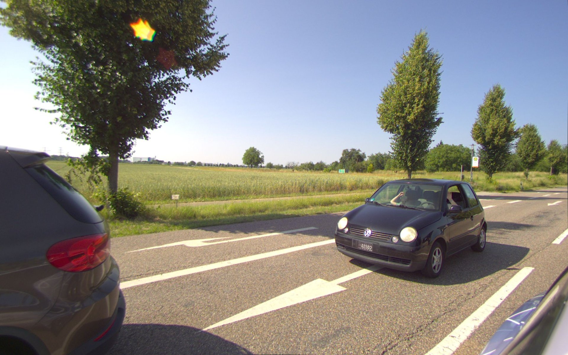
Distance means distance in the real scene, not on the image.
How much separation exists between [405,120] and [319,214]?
12.6 m

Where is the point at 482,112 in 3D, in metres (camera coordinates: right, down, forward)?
(23.38, -6.88, 33.97)

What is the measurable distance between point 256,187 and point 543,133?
2016 inches

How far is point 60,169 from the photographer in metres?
1.95

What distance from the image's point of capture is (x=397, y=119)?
20.2 meters

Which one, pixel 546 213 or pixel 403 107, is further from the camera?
pixel 403 107

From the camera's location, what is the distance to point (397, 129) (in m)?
20.8

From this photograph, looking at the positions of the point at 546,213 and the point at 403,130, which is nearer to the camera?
the point at 546,213

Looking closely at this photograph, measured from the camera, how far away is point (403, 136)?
66.9 feet

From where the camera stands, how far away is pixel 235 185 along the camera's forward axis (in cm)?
1837

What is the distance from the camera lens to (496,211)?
1248 centimetres

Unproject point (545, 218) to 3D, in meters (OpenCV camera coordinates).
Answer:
(9.49, 1.52, 10.53)

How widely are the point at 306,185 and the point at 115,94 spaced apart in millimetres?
16032

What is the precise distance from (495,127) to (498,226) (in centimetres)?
2997

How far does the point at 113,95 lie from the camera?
7870mm

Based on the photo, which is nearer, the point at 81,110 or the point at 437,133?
the point at 81,110

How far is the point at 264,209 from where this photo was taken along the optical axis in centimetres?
1263

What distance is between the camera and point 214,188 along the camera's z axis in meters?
17.2

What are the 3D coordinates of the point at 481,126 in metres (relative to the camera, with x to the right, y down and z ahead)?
(23.27, -5.28, 33.91)

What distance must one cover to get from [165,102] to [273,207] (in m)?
5.88

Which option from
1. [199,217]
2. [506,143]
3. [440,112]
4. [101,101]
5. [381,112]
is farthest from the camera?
[506,143]

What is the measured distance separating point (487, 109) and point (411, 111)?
20793 mm

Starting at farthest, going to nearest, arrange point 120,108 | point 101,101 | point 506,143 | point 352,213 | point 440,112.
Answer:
point 506,143, point 440,112, point 120,108, point 101,101, point 352,213
